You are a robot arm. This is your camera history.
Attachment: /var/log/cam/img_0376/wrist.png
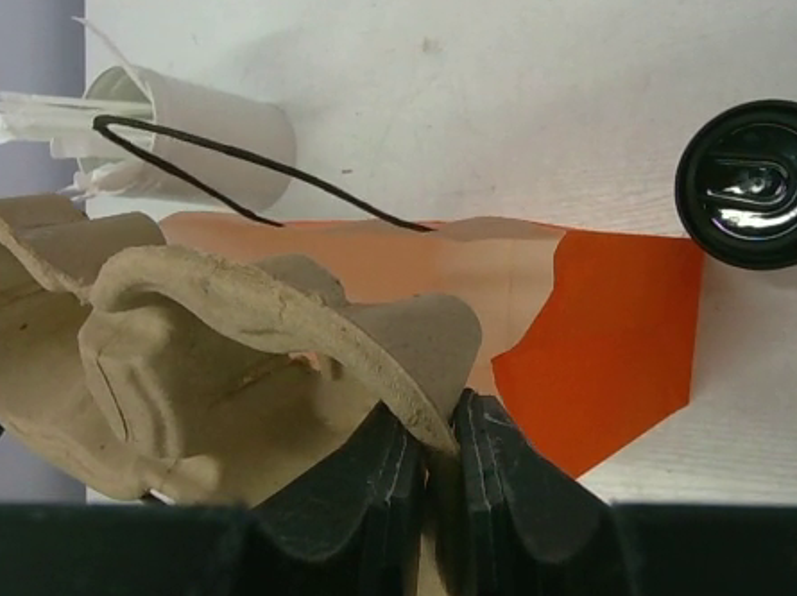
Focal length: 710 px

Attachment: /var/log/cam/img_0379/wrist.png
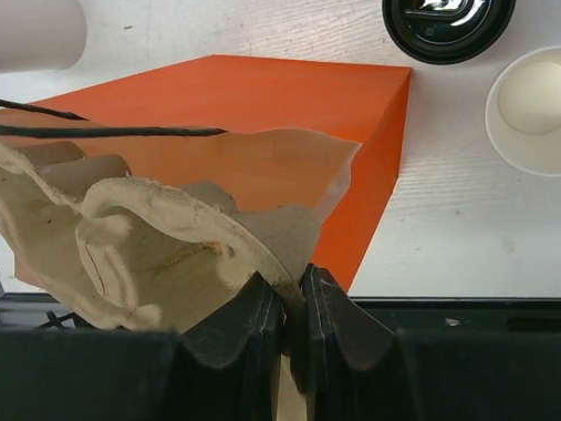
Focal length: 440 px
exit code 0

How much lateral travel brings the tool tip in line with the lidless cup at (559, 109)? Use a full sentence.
The horizontal offset in the image from the tool tip to the lidless cup at (559, 109) is 224 millimeters right.

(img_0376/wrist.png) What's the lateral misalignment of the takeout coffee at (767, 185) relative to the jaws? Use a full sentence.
To be in line with the takeout coffee at (767, 185), the fingertips should slide 165 millimeters right.

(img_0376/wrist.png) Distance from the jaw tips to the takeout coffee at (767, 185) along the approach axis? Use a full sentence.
The takeout coffee at (767, 185) lies ahead of the gripper tips, along the gripper axis, by 175 millimeters.

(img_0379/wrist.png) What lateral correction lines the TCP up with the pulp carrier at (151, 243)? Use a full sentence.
To be in line with the pulp carrier at (151, 243), the fingertips should slide 50 millimeters left.

